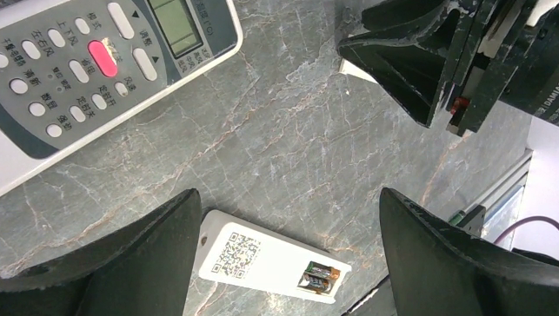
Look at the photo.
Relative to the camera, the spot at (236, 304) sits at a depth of 263 mm.
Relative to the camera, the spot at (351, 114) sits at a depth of 282 mm.
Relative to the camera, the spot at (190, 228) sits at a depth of 134 mm.
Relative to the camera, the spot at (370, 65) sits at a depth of 238 mm.
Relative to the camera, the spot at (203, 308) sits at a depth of 244 mm.
